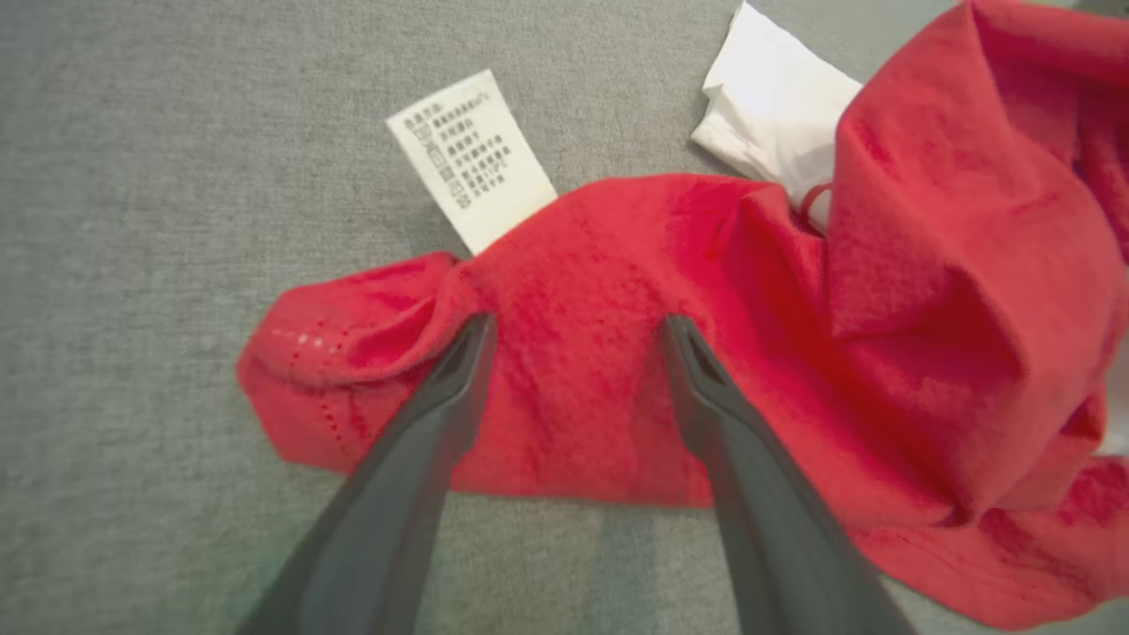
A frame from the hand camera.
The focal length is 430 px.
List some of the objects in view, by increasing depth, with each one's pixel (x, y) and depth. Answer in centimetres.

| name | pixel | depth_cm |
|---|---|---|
| red cloth garment | [935, 363] | 9.4 |
| white tissue | [791, 162] | 15.1 |

